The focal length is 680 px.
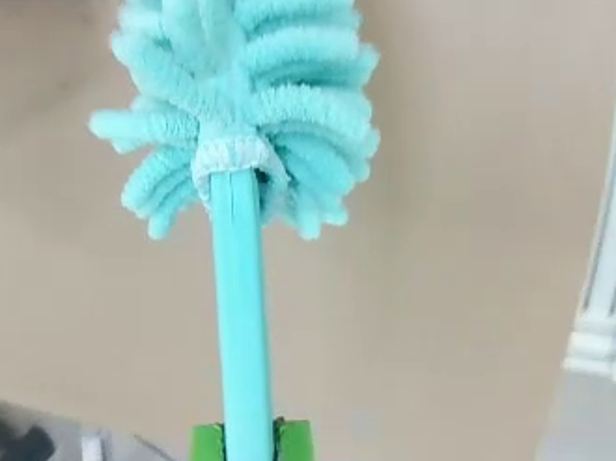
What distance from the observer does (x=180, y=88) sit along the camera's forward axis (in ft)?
0.430

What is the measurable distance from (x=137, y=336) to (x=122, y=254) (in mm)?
77

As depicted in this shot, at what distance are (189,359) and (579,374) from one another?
3.726 ft

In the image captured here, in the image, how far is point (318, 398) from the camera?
22.28 inches

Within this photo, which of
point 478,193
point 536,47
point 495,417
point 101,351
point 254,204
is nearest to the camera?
point 254,204

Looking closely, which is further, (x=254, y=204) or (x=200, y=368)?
(x=200, y=368)

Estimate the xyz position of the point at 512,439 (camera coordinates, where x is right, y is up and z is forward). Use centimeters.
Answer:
(17.9, -17.5, 54.8)

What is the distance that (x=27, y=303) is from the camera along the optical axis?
59.2 centimetres

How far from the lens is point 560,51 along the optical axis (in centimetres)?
45.7

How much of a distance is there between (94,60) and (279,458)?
1.499 feet

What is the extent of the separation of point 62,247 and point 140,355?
0.392 feet

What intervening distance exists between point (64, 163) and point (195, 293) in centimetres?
15.7

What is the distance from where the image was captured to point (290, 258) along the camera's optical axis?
0.536 metres

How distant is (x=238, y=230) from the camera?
0.130m

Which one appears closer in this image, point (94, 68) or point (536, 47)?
point (536, 47)

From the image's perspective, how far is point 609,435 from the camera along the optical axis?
145.3cm

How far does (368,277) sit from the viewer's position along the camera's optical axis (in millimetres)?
529

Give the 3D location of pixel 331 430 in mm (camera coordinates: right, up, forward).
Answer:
(23, -172, 573)

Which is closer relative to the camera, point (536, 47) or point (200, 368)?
point (536, 47)

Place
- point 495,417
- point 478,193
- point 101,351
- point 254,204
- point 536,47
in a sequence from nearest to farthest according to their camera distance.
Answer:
point 254,204 → point 536,47 → point 478,193 → point 495,417 → point 101,351

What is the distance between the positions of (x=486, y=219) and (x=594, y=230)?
3.40 inches

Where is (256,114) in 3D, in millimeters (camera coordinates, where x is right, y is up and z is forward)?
(-10, 23, 132)

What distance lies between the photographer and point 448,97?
0.481 meters
